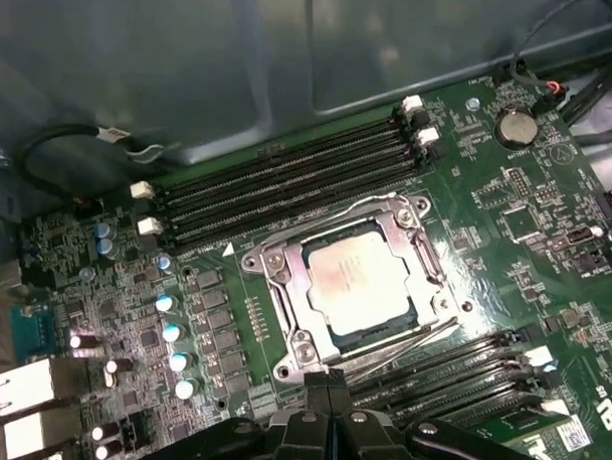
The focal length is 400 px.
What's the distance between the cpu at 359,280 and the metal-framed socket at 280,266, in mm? About 39 mm, straight-line.
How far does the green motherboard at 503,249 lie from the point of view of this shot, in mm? Depth: 203 mm.
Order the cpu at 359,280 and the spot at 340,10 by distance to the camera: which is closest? The spot at 340,10 sits closer.
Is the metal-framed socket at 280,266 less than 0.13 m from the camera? Nope.
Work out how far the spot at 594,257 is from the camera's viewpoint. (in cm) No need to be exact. The camera is 19 cm from the spot at 594,257.
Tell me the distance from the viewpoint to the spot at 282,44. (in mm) 163 mm.
